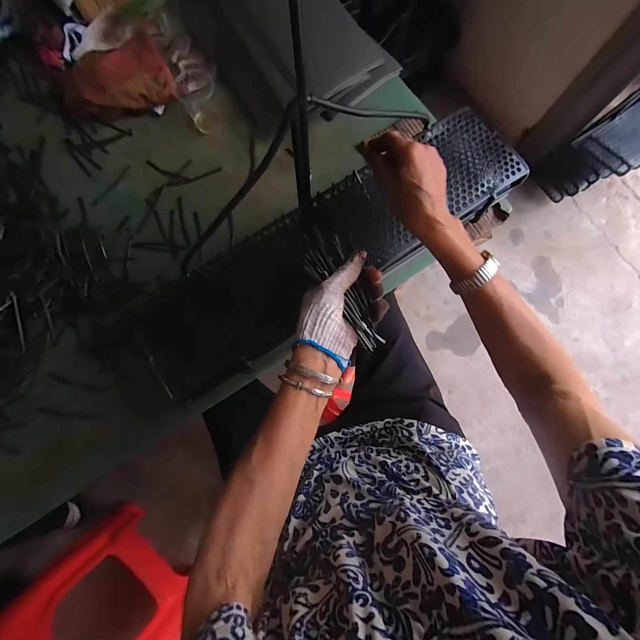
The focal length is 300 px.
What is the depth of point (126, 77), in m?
0.512
